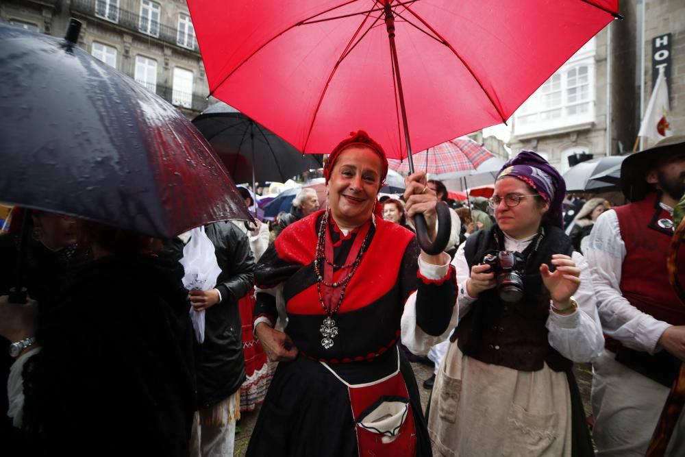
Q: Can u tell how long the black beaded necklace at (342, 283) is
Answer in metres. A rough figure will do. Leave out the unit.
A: 0.4
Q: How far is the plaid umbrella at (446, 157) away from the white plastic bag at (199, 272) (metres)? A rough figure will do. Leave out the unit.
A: 2.0
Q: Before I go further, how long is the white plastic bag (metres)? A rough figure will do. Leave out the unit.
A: 0.4
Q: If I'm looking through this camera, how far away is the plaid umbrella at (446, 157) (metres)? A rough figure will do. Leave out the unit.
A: 2.8
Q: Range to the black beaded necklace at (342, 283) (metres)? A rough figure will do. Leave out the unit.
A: 1.0
